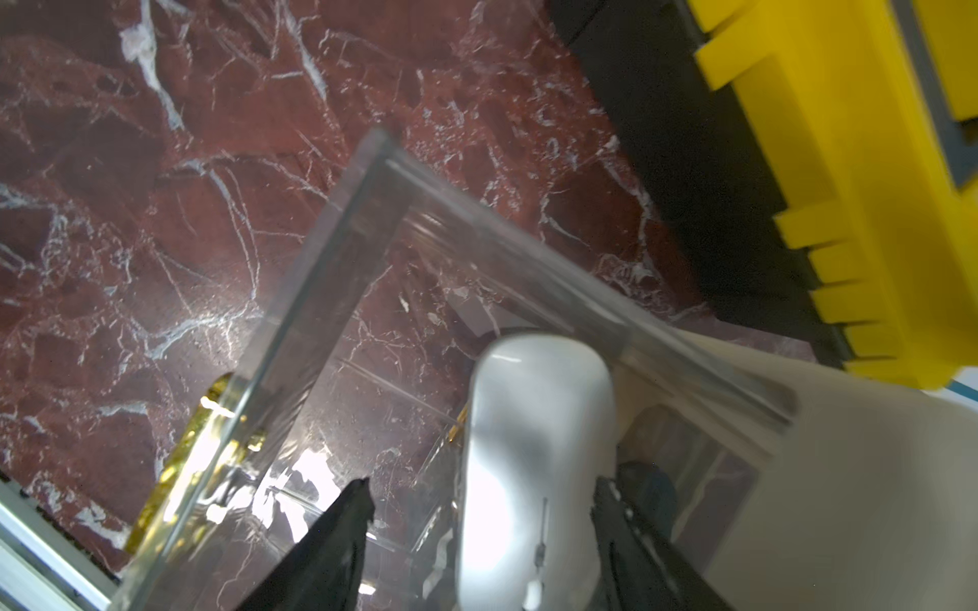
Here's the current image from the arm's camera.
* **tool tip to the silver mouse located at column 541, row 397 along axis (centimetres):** 3.8
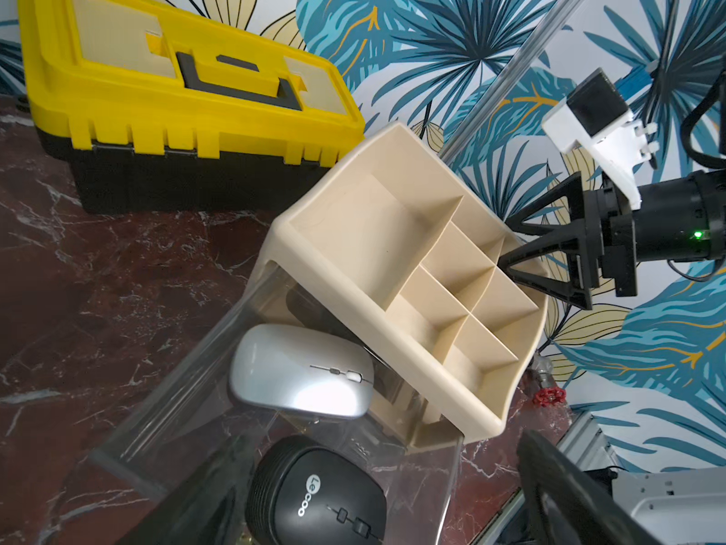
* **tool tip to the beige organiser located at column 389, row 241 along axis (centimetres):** 19.6
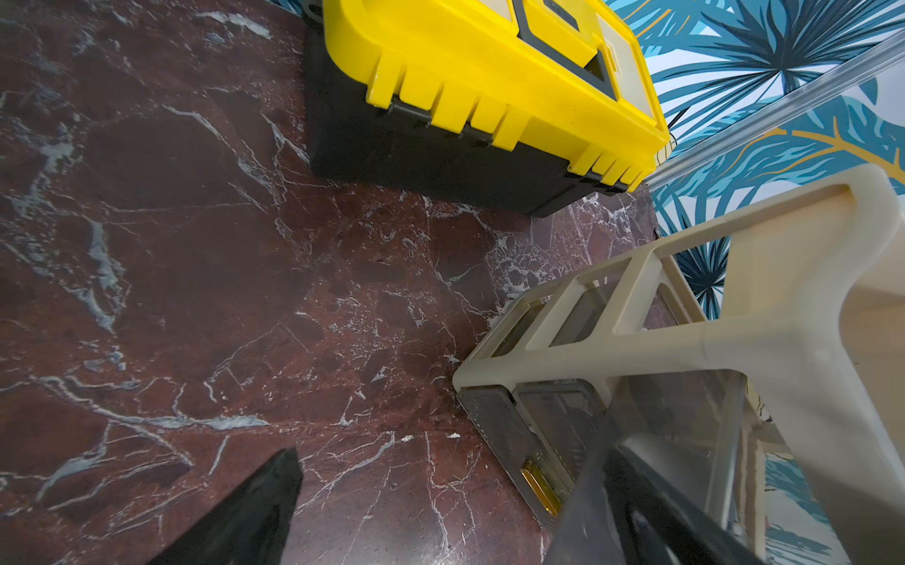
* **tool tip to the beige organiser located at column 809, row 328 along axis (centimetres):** 3.7
